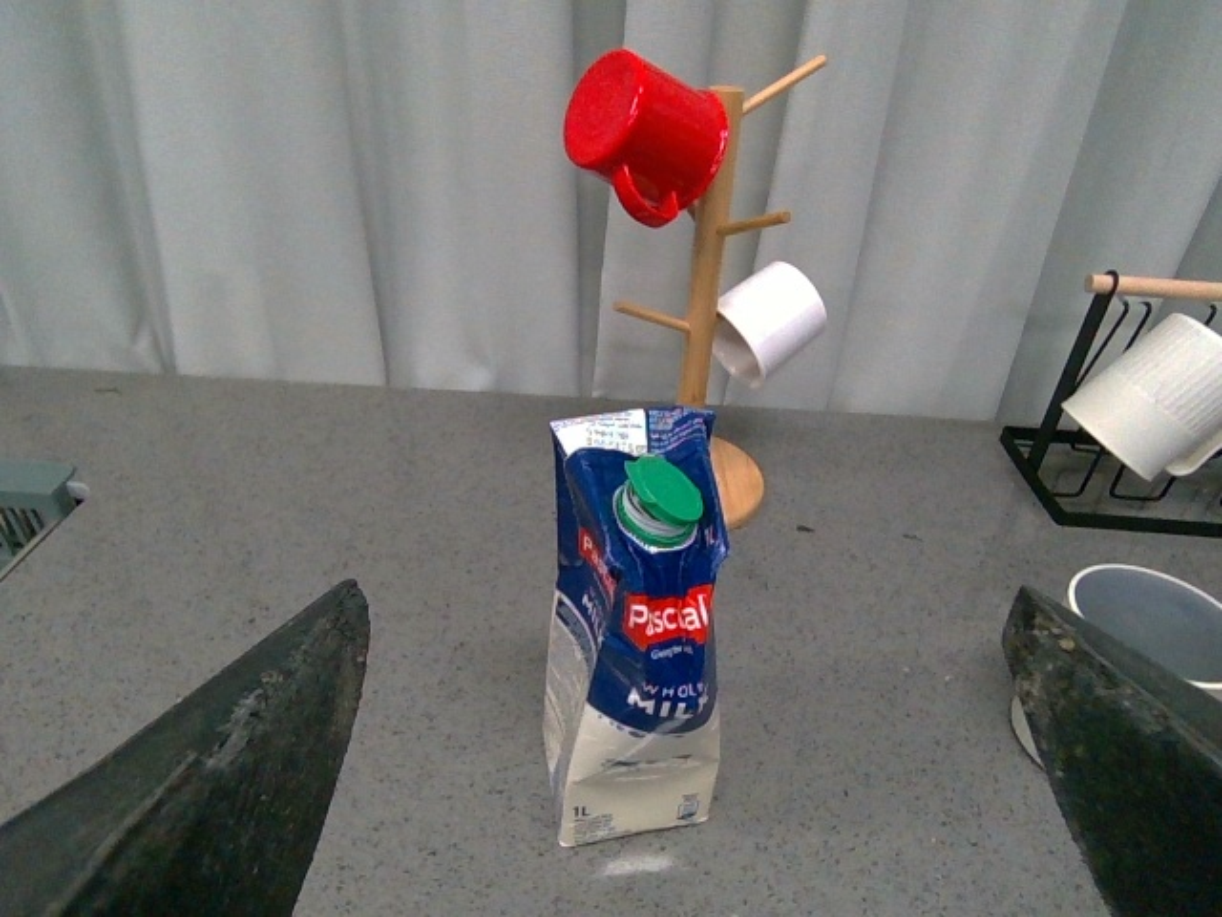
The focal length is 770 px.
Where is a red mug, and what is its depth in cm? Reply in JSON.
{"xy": [652, 132], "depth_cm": 40.5}
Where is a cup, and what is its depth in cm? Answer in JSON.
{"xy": [1152, 409], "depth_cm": 53.1}
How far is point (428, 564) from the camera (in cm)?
52.4
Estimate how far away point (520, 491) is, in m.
0.600
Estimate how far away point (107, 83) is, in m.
0.605
